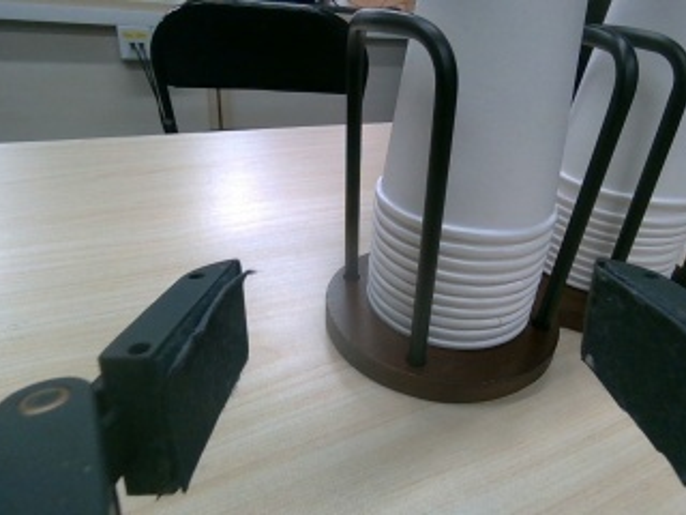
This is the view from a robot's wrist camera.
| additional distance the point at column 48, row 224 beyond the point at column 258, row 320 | 7.3 cm |
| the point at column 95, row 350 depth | 19.6 cm |
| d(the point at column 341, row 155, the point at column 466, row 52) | 31.0 cm |
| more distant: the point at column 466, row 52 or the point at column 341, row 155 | the point at column 341, row 155 |
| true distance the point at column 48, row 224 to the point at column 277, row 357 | 18.9 cm |
